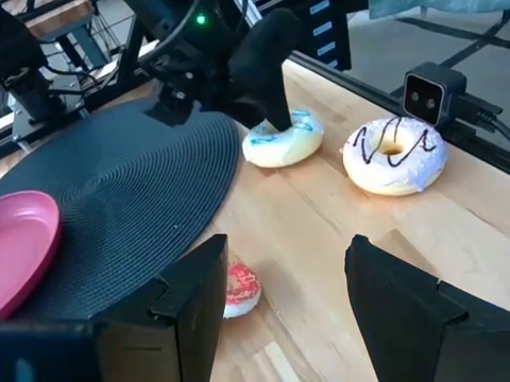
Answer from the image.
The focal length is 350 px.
Question: how far till the fingertips are even with the tiny pink donut
A rough figure will do.
Answer: 0.12 m

Question: Say whether the arm needs to shift left or right to align with the tiny pink donut.
Answer: left

Question: Homework: in the wrist camera image, how far above or below the gripper axis is the tiny pink donut? A rough figure will do.
Answer: 0.10 m down

